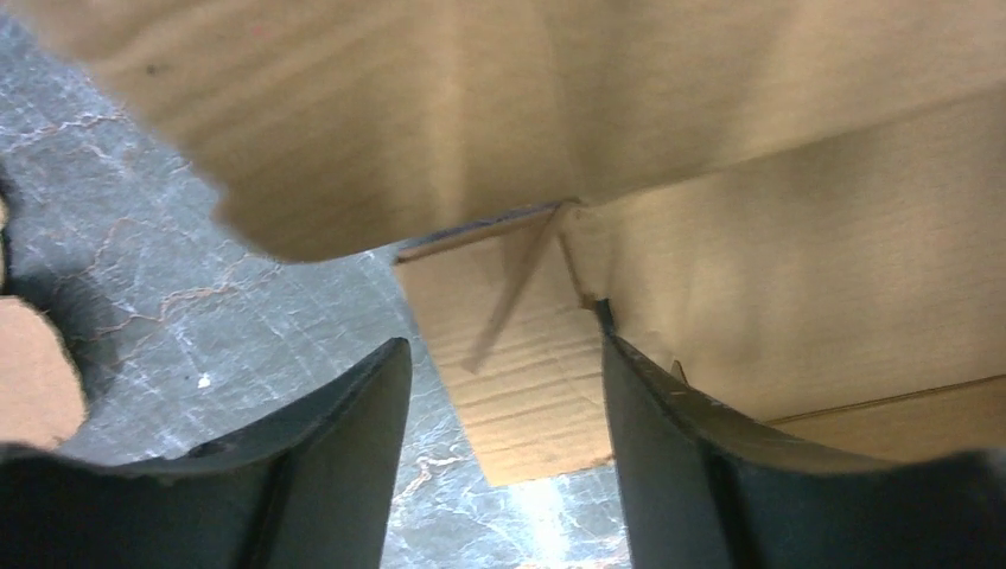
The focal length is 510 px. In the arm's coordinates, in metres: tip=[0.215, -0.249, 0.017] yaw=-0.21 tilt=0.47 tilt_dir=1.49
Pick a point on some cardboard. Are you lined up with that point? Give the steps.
Cardboard: at (382, 119)
Where the gripper would land: (504, 348)
Offset right in the picture ~ -0.029 m
Offset up in the picture ~ 0.064 m
Picture right, in the arm's axes = (cos(yaw), sin(yaw)) = (cos(-0.21), sin(-0.21)) = (0.978, -0.208)
Picture up, in the arm's axes = (-sin(yaw), cos(yaw)) = (0.208, 0.978)
Move = offset right * picture right + offset up * picture up = -0.029 * (0.978, -0.208) + 0.064 * (0.208, 0.978) = (-0.015, 0.069) m
New position = tip + move = (0.215, -0.249) + (-0.015, 0.069) = (0.200, -0.180) m
Distance to move = sqrt((-0.015)**2 + 0.069**2) = 0.071 m
Lined up (within 0.02 m)? 0.071 >= 0.02, so no
